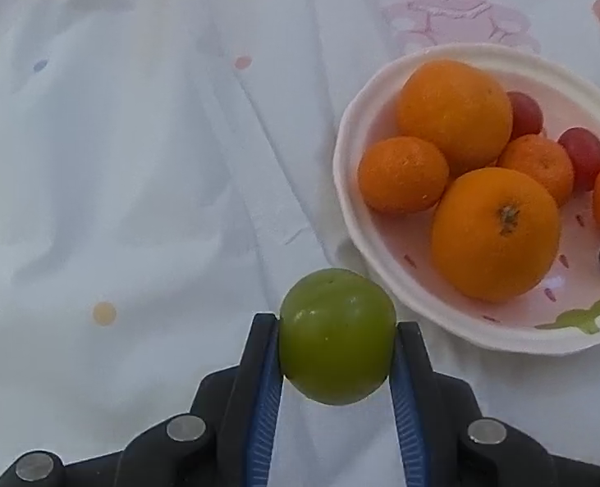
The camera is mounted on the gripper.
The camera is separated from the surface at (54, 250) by 22.0 cm.
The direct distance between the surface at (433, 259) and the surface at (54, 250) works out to 17.9 cm.
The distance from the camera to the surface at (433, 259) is 23.0 cm.
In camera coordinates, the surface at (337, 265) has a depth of 23.6 cm.
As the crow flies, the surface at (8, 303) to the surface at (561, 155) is 28.9 cm.
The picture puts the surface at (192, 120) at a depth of 25.9 cm.
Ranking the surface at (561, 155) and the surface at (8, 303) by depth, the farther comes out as the surface at (561, 155).
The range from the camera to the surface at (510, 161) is 24.6 cm.
